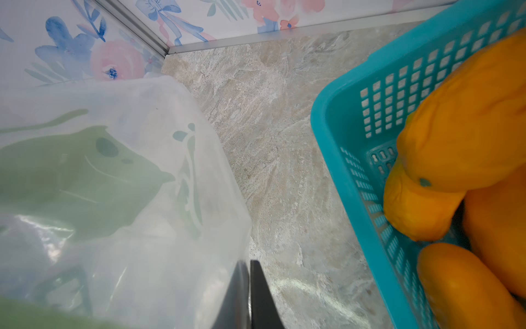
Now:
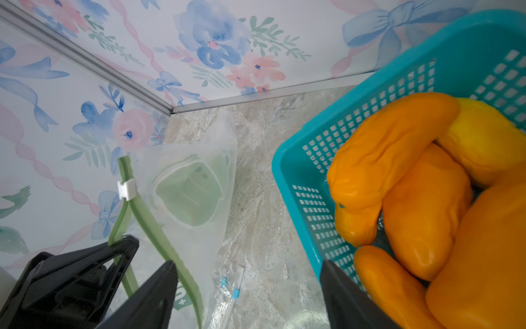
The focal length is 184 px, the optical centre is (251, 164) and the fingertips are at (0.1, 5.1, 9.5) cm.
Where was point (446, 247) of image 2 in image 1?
out of view
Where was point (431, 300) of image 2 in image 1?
out of view
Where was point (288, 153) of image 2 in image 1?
[339, 97]
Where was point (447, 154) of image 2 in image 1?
out of view
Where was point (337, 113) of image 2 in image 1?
[431, 39]
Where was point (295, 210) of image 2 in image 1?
[348, 181]
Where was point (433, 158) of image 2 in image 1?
out of view
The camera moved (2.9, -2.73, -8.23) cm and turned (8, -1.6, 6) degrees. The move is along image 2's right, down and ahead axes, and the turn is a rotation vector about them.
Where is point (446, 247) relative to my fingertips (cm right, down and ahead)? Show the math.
In image 1: out of view, so can't triangulate
Depth ≈ 18.1 cm
Right of the camera ≈ 19.2 cm
Down from the camera ≈ 7.6 cm
Offset = (right, down, depth) - fingertips = (19.2, 7.6, 18.1) - (0.1, 5.1, 9.5) = (19.1, 2.5, 8.6) cm
Would closing now pinch that exact spot? no
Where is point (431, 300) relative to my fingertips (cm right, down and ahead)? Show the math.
In image 1: out of view, so can't triangulate
Depth ≈ 17.1 cm
Right of the camera ≈ 16.8 cm
Down from the camera ≈ 11.7 cm
Offset = (right, down, depth) - fingertips = (16.8, 11.7, 17.1) - (0.1, 5.1, 9.5) = (16.7, 6.6, 7.6) cm
Would closing now pinch that exact spot? no
